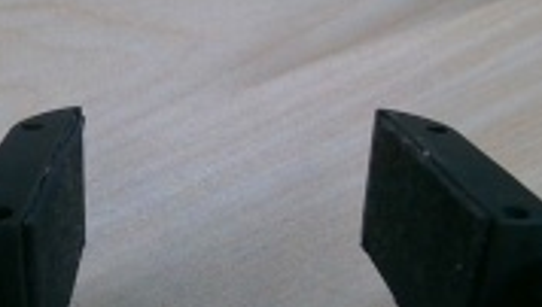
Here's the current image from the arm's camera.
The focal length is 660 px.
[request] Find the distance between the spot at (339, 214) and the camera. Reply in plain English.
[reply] The spot at (339, 214) is at a depth of 145 mm.
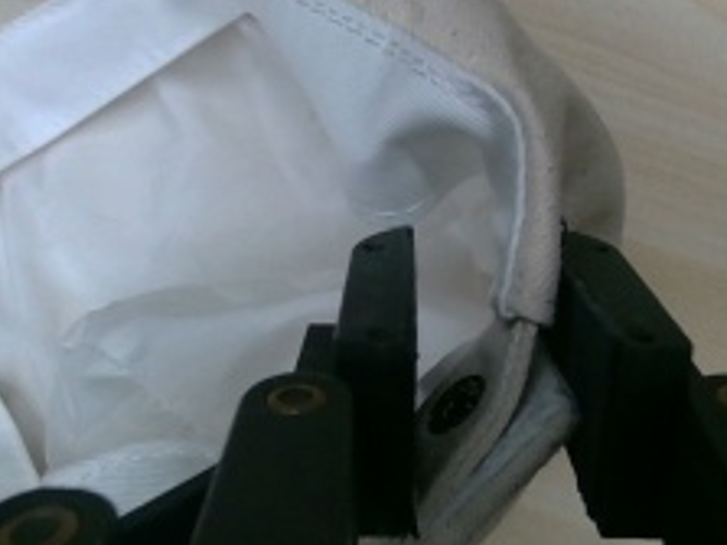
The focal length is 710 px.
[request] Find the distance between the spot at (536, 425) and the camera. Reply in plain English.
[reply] The spot at (536, 425) is at a depth of 89 mm.
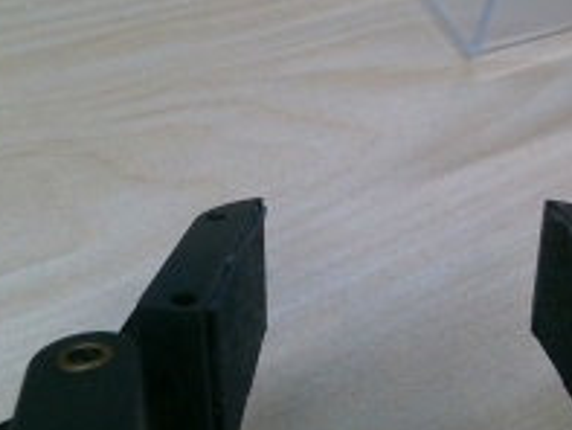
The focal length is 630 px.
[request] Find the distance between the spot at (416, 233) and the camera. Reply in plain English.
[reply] The spot at (416, 233) is at a depth of 146 mm.
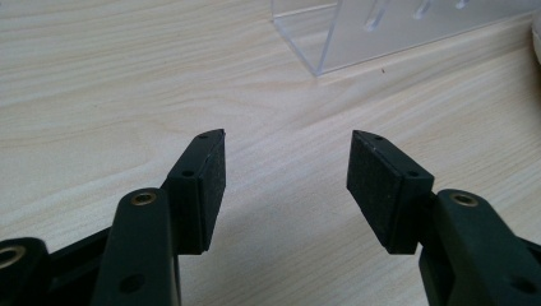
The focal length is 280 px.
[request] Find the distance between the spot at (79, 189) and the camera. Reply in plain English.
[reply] The spot at (79, 189) is at a depth of 128 mm.
